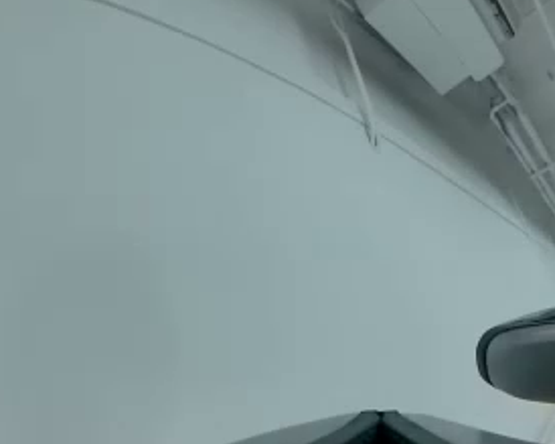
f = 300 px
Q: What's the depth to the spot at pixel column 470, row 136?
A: About 9.2 ft from the camera.
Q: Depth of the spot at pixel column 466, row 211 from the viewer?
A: The depth is 5.0 ft.
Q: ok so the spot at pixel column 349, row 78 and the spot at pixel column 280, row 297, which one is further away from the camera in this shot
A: That would be the spot at pixel column 349, row 78.
